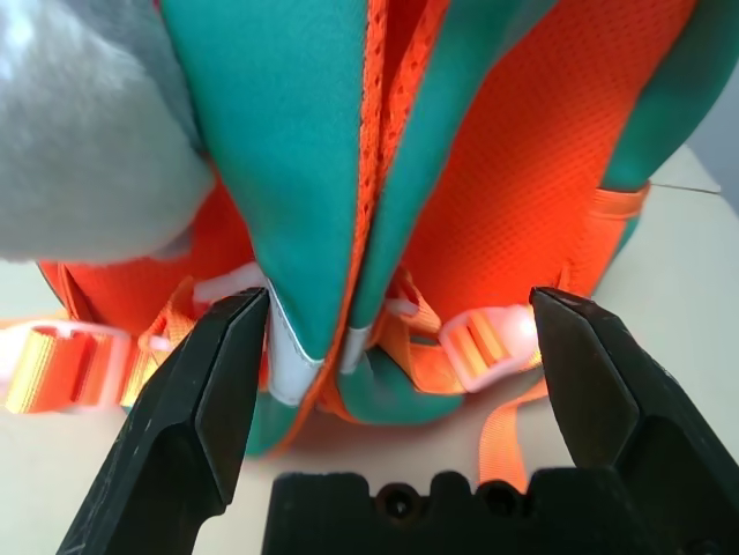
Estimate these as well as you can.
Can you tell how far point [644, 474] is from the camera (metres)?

Measured from the camera, point [644, 474] is 0.077 metres away.

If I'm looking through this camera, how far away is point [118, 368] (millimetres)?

From the viewpoint of this photo, point [118, 368] is 154 millimetres away.

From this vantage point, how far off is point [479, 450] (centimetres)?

The z-distance from the camera to point [479, 450] is 22.4 centimetres.

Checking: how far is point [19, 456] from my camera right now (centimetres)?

The camera is separated from point [19, 456] by 20.1 centimetres.

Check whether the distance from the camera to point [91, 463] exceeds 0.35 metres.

no

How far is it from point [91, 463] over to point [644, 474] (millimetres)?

From point [91, 463] to point [644, 474] it is 215 millimetres.

